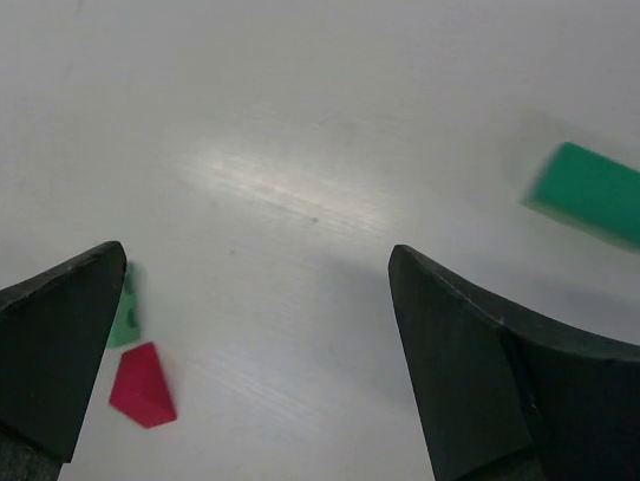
Operator: depth check: the green block at (586, 189) vs the red block at (139, 396), which is farther
a) the red block
b) the green block
Robot: a
Operator: What's the actual width across the red block at (139, 396)?
a) 3.9 centimetres
b) 5.9 centimetres
c) 1.7 centimetres
d) 2.5 centimetres
Robot: a
Operator: How long do you think the red block at (139, 396) is?
a) 5.5 centimetres
b) 10.6 centimetres
Robot: a
Operator: how far apart the green block at (586, 189) and the red block at (139, 396)
a) 29.4 centimetres
b) 50.6 centimetres
Robot: a
